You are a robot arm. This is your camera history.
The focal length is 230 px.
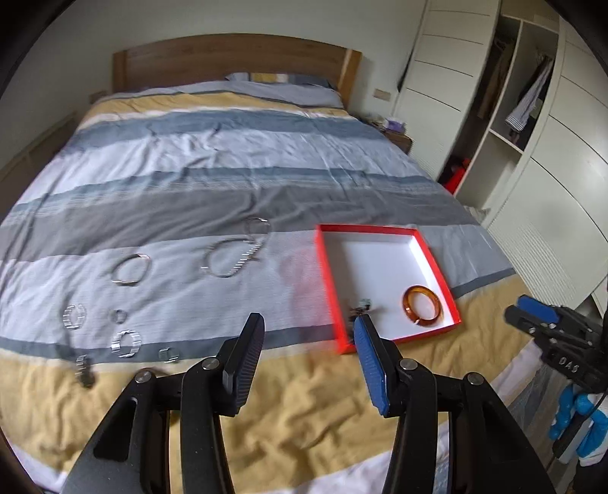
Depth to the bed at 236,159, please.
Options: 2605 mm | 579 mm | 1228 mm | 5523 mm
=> 579 mm
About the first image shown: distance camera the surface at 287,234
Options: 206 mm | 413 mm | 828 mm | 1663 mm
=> 413 mm
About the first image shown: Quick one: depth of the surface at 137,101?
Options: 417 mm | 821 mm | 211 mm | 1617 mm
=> 821 mm
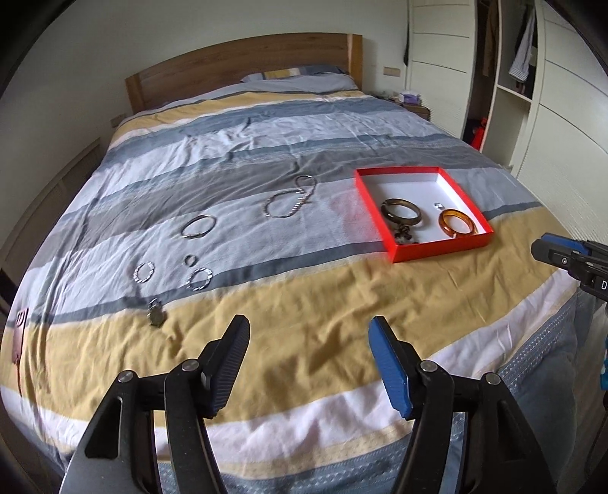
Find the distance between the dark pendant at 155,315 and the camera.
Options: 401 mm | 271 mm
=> 271 mm
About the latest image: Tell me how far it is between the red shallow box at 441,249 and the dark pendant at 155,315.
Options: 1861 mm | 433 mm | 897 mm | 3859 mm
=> 433 mm
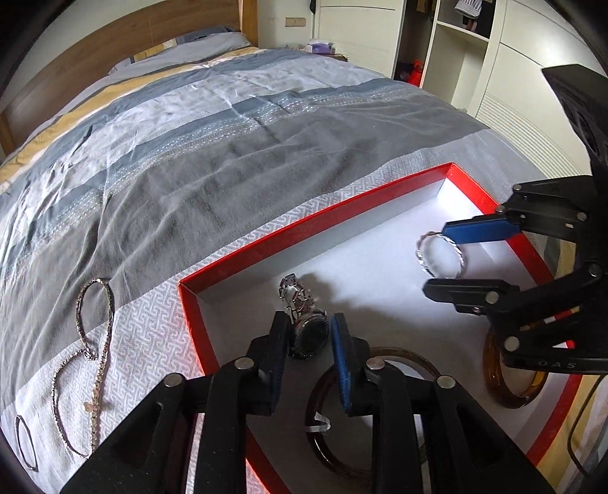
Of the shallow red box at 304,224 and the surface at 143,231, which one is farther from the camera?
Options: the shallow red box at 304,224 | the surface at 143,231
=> the surface at 143,231
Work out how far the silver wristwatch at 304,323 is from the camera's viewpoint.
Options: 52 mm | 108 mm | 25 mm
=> 108 mm
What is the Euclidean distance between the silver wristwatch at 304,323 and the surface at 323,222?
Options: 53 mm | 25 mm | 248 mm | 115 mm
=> 53 mm
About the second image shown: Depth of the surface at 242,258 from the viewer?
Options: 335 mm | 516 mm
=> 335 mm
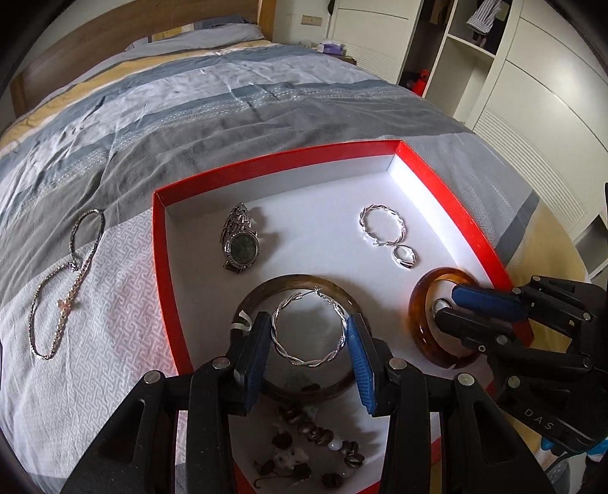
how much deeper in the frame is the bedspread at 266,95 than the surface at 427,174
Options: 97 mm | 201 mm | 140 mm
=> 140 mm
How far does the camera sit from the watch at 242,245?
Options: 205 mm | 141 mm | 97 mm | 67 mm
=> 141 mm
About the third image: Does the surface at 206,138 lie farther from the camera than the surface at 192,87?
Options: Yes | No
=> No
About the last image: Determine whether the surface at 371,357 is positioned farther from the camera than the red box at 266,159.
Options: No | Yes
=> No
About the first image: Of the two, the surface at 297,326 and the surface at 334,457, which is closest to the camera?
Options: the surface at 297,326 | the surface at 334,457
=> the surface at 334,457
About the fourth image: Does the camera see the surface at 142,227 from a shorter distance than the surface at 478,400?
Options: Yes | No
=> No
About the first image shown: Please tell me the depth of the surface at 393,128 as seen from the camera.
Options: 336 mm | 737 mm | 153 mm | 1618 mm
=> 1618 mm
